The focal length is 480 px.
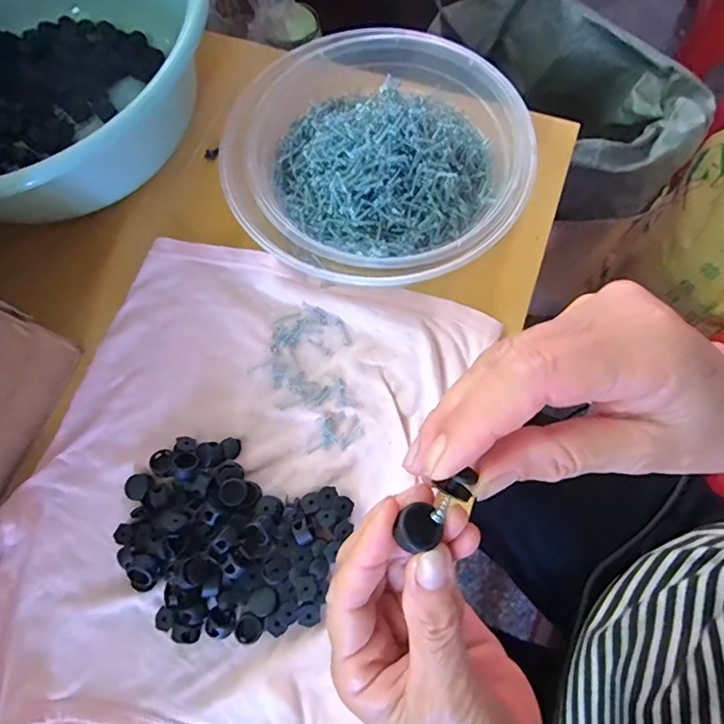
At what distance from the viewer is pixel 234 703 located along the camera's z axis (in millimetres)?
288

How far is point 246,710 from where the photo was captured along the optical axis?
0.286 m

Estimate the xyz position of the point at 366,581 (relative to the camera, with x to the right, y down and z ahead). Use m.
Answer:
(0.002, 0.083, 0.182)

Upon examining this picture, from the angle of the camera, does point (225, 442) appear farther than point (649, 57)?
No

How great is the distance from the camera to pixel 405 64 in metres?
0.396

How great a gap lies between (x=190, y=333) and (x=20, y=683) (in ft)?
0.778

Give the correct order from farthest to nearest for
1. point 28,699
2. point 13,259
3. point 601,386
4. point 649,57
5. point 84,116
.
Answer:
point 649,57, point 84,116, point 13,259, point 28,699, point 601,386

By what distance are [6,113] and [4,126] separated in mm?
14

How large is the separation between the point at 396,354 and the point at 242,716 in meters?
0.243

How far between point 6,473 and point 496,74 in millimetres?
453

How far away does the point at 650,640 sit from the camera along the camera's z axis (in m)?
0.319

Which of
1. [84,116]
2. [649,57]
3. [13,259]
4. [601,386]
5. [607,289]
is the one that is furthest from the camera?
[649,57]

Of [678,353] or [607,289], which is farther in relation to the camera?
[607,289]

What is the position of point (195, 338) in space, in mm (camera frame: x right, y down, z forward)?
(-122, -17, 351)

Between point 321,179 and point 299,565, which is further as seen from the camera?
point 321,179

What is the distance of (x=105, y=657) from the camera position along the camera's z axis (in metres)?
0.298

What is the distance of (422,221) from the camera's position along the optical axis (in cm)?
35.1

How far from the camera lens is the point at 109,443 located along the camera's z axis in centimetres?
33.3

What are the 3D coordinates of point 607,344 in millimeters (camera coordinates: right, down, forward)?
(75, -5, 148)

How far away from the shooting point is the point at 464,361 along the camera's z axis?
13.44 inches

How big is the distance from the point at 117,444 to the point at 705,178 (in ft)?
2.673

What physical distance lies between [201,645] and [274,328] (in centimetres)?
21.1

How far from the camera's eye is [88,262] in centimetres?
38.1
